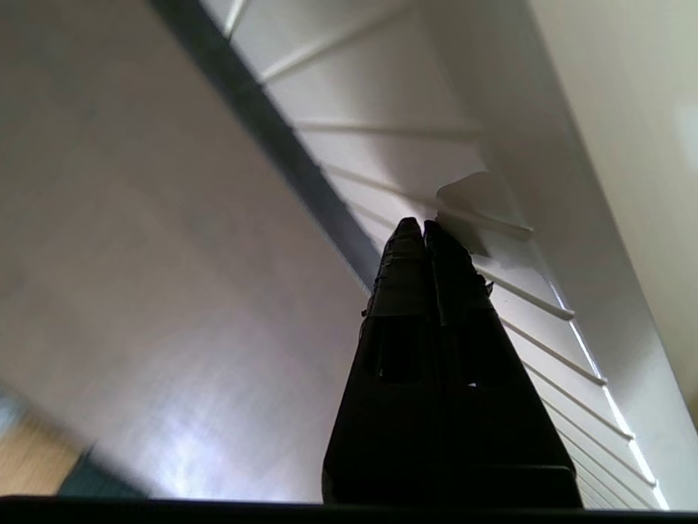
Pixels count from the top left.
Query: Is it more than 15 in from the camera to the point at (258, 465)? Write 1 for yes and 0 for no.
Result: 1
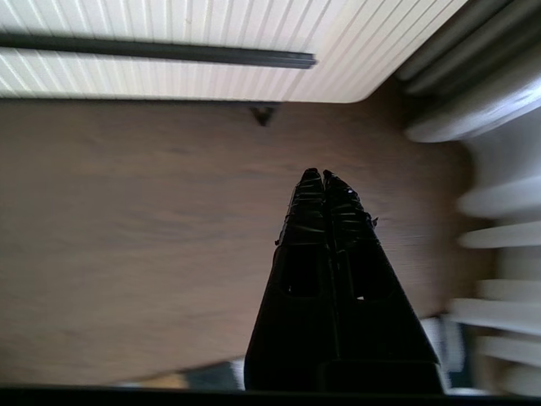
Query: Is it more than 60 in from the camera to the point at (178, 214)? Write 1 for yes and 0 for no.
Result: 0
